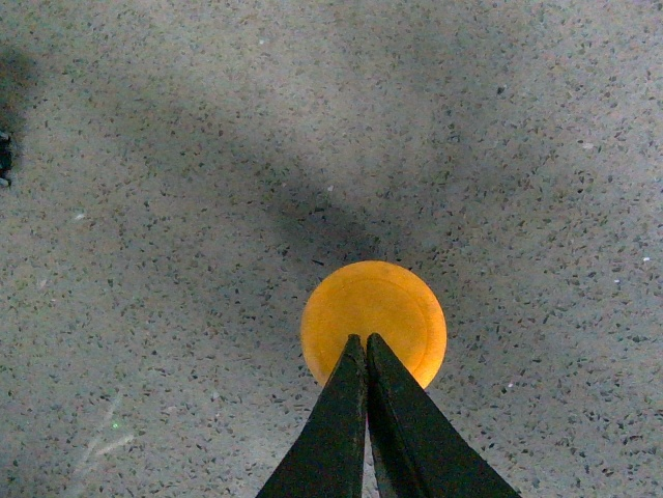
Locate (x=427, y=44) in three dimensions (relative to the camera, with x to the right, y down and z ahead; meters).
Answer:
(0.047, -0.104, 0.203)

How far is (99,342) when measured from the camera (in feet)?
0.633

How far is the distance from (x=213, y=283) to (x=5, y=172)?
13.0cm

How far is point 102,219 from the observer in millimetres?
204

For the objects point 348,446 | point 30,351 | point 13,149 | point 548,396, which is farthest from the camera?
point 13,149

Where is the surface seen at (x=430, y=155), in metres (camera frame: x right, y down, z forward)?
(0.046, -0.046, 0.192)

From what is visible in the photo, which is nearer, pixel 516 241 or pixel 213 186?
pixel 516 241

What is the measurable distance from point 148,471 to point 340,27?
0.755 feet

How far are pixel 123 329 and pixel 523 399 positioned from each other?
0.592ft

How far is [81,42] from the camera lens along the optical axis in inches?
8.80

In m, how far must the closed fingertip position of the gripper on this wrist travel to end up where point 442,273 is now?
0.093

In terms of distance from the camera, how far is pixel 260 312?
0.188 meters

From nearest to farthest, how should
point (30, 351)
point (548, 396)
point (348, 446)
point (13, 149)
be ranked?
point (348, 446) < point (548, 396) < point (30, 351) < point (13, 149)

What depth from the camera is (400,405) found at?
0.074m

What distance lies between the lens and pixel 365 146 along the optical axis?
0.645ft

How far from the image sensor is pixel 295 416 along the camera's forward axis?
178 millimetres

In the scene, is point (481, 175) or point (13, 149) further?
point (13, 149)

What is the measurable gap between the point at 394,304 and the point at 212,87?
0.162 metres

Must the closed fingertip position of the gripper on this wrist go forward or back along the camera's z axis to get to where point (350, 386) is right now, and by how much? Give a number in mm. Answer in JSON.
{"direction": "back", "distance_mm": 22}

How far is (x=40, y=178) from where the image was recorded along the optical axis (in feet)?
0.692

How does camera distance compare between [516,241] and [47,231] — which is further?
[47,231]

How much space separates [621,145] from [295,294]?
0.528 ft

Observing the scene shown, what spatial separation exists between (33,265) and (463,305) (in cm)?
20.7

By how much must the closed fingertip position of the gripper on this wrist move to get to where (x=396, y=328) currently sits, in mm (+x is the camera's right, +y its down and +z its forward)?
(9, -3, 7)

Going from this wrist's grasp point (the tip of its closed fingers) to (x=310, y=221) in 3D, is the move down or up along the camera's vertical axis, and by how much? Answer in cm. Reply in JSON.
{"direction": "up", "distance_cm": 3.8}

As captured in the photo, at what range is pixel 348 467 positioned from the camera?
0.060 metres

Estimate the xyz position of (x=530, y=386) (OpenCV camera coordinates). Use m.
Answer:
(0.083, 0.055, 0.170)
